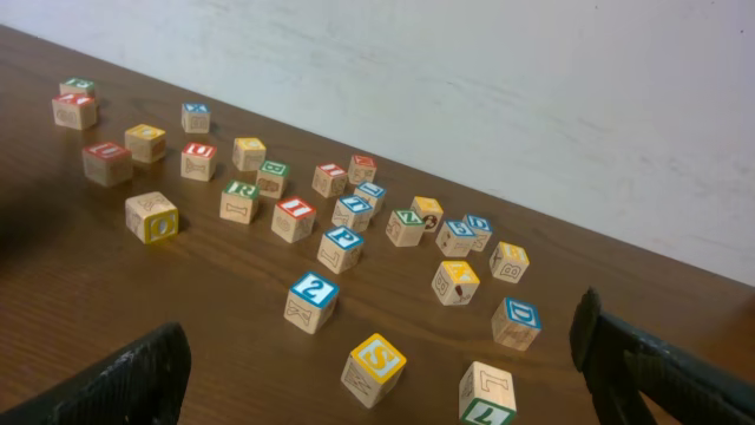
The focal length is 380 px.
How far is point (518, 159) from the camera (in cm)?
58.1
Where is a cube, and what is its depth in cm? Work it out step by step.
Location: (150, 210)
Edge pixels: (126, 224), (177, 210)
Span in the image = sqrt((177 - 126)**2 + (224 - 210)**2) = 53 px
Actual span ~ 4.4 cm
Distance from the camera = focal length * actual span / span in the image = 380 * 4.4 / 53 = 31.5 cm
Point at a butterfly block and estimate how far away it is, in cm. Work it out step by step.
Location: (295, 211)
Edge pixels: (286, 241), (299, 198)
Span in the image = sqrt((299 - 286)**2 + (241 - 198)**2) = 45 px
Actual span ~ 4.4 cm
Distance from the camera = focal length * actual span / span in the image = 380 * 4.4 / 45 = 37.2 cm
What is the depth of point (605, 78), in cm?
50.9
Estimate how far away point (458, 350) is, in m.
0.327
